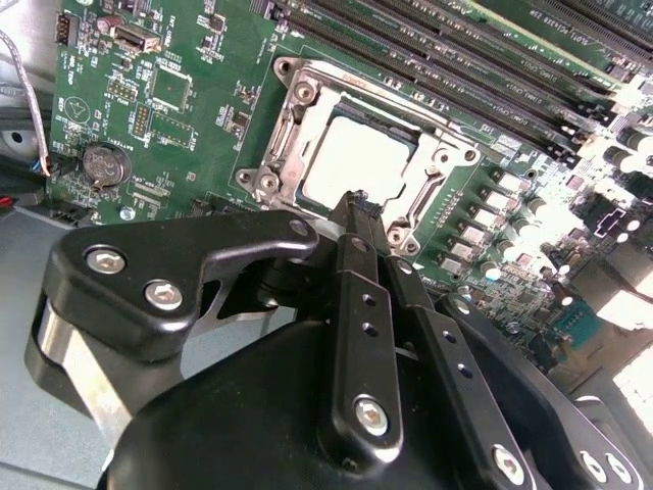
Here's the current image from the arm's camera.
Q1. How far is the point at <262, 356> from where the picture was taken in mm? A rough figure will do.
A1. 74 millimetres

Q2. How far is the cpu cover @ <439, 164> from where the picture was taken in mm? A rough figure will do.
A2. 186 millimetres

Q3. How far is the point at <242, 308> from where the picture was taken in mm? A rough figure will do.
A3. 105 millimetres

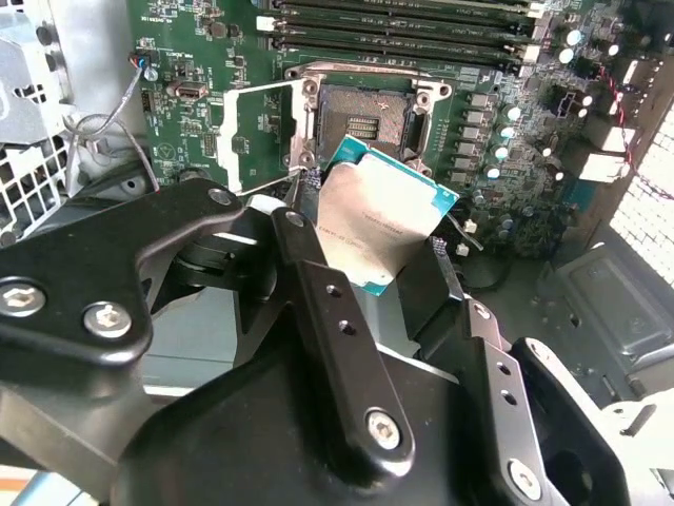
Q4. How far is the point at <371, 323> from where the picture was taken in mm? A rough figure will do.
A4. 260 millimetres

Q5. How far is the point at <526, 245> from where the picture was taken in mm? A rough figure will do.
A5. 322 millimetres

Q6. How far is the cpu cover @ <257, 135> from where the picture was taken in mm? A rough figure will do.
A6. 278 millimetres

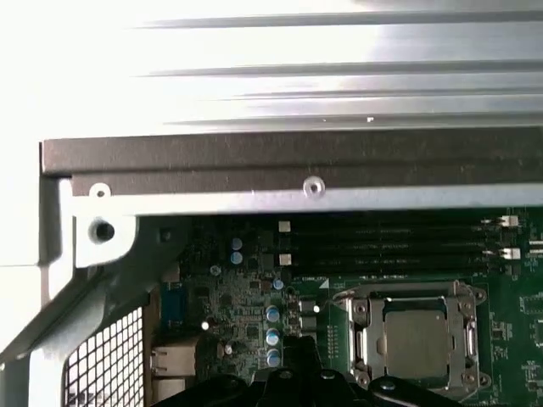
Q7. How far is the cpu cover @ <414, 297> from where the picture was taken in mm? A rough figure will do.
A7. 220 millimetres

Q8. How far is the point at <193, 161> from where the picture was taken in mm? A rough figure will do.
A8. 77 millimetres

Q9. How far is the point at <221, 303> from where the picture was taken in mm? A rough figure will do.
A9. 223 millimetres

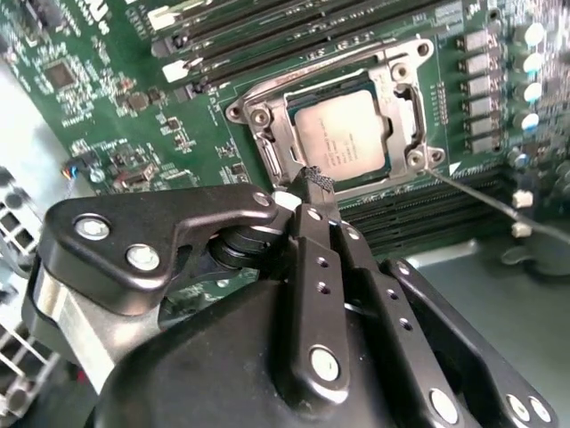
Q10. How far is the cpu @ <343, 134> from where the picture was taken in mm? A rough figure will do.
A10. 176 millimetres

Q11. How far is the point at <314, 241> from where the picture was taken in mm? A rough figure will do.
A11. 103 millimetres

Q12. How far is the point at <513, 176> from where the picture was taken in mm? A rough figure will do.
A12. 182 millimetres

